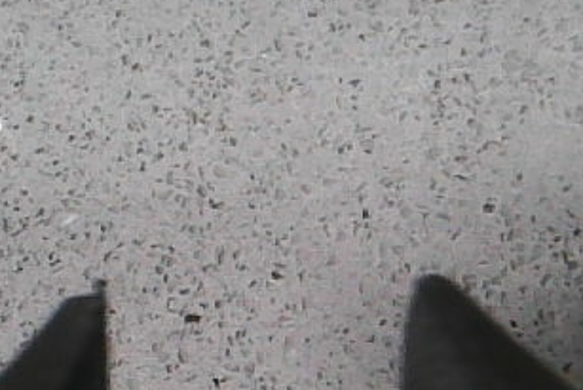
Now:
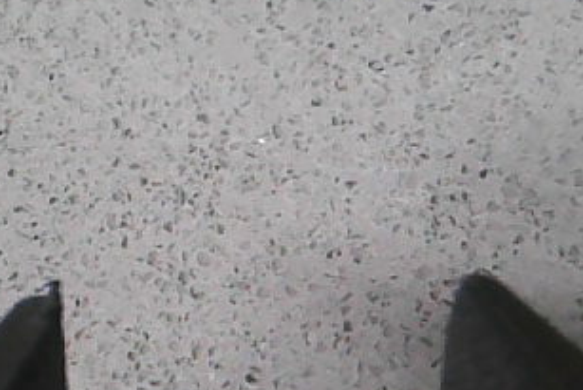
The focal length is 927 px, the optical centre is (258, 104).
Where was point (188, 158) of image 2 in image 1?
[196, 82]
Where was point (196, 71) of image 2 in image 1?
[196, 2]
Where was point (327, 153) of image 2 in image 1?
[329, 57]
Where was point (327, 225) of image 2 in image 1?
[335, 125]
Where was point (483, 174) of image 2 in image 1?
[482, 54]
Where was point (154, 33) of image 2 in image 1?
out of view
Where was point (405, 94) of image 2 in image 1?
out of view
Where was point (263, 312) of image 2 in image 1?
[281, 212]
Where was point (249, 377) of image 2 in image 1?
[275, 274]
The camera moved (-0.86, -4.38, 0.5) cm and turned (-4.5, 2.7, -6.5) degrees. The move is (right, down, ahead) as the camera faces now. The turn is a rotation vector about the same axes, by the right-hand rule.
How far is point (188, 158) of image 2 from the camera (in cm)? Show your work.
In image 1: (196, 82)
Lens distortion: small
With the camera's turn undone = (196, 82) rotated by (4.5, -2.7, 6.5) degrees = (159, -1)
Shift in y = -1 - 158 = -159 px
Pixels from centre = -1 - 104 = -105 px
Depth = (focal length * move down - pixels from centre * move ahead) / shift = (927 * (-4.38) - (-105) * 0.5) / (-159) = (-4060.26 - (-52.5)) / (-159) = -4007.76 / (-159) = 25.2 cm
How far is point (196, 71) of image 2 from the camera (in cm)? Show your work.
In image 1: (196, 2)
Lens distortion: small
With the camera's turn undone = (196, 2) rotated by (4.5, -2.7, 6.5) degrees = (167, -82)
Shift in y = -82 - 71 = -153 px
Pixels from centre = -82 - 104 = -186 px
Depth = (focal length * move down - pixels from centre * move ahead) / shift = (927 * (-4.38) - (-186) * 0.5) / (-153) = (-4060.26 - (-93)) / (-153) = -3967.26 / (-153) = 25.9 cm
